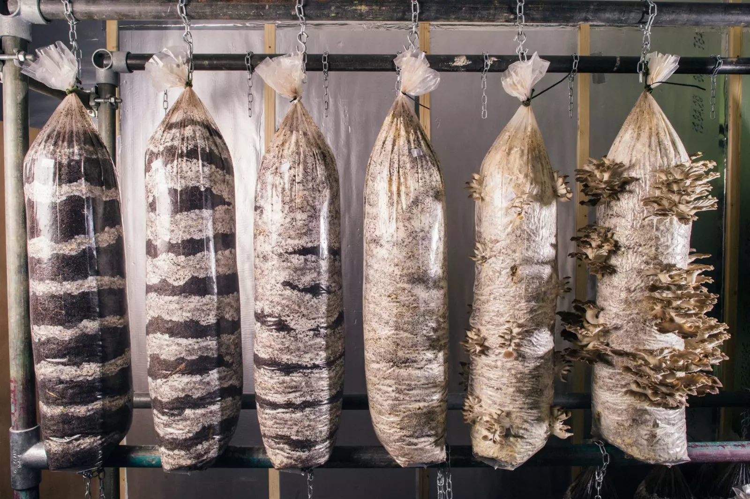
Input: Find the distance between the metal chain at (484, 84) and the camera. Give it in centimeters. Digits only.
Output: 92.6
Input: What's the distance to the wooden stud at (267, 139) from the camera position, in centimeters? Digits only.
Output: 138.1
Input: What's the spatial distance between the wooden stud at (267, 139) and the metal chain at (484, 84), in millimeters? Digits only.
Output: 700
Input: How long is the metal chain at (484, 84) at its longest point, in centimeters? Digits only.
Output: 13.2
